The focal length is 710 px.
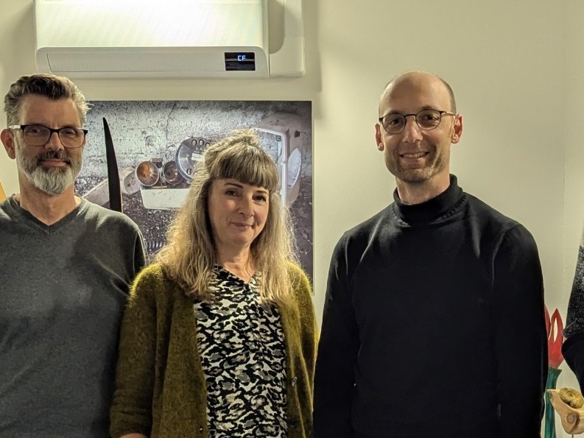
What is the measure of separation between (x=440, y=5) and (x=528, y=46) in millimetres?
400

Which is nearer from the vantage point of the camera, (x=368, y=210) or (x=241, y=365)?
(x=241, y=365)

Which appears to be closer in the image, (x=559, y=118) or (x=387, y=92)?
(x=387, y=92)

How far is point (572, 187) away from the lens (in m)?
2.86

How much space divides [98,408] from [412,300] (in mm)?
747

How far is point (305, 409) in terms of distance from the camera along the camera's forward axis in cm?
154

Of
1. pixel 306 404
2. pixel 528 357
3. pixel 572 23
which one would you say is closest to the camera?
pixel 528 357

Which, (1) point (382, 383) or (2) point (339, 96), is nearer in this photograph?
(1) point (382, 383)

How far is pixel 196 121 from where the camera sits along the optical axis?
3.03 m

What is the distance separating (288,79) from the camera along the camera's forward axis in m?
3.01

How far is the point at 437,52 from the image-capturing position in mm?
2959

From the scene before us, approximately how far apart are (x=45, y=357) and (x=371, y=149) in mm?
1761

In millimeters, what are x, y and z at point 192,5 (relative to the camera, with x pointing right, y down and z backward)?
(-393, -849, -2905)

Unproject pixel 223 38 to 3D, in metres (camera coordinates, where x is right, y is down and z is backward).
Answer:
(-0.27, -0.71, -2.86)

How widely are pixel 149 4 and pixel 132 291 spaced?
5.50 feet

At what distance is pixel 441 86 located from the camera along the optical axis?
1.45 metres

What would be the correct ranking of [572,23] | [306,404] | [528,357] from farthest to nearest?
1. [572,23]
2. [306,404]
3. [528,357]

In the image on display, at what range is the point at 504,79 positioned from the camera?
9.57ft

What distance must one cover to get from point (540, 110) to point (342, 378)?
1.86 meters

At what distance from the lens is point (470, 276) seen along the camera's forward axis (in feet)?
4.49

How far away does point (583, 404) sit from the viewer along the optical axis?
227 cm

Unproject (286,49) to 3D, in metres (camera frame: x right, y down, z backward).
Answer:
(-0.02, -0.69, -2.95)

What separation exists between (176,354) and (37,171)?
0.53 m
